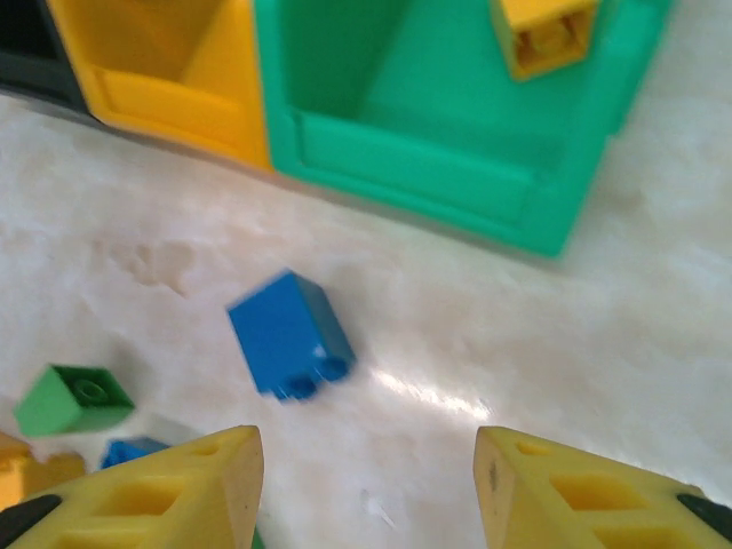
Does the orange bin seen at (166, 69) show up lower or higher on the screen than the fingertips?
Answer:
In the photo, the orange bin seen at (166, 69) appears higher than the fingertips.
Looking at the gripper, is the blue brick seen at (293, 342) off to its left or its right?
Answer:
I'd say left.
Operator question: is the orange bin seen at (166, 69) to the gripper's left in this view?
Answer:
Yes.
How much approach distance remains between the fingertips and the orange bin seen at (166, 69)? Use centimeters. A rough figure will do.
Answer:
21 cm or so.
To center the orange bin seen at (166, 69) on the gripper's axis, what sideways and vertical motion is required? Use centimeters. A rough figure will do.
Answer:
Aligning the claw with the orange bin seen at (166, 69) in the tool frame takes 11 cm left and 7 cm up.
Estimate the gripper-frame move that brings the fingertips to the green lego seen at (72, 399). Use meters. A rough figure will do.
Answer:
Shift 0.13 m left, 0.06 m down and 0.08 m forward.
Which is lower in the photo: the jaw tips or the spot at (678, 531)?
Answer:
In the photo, the spot at (678, 531) appears lower than the jaw tips.
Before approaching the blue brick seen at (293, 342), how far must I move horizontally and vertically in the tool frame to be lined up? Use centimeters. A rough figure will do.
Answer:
To center the blue brick seen at (293, 342) on the tool axis, the gripper moves 3 cm left and 2 cm down.
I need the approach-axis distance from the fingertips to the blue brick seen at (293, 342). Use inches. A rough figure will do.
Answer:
Around 3 in to go.
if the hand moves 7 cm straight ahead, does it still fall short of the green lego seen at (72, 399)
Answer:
Yes.
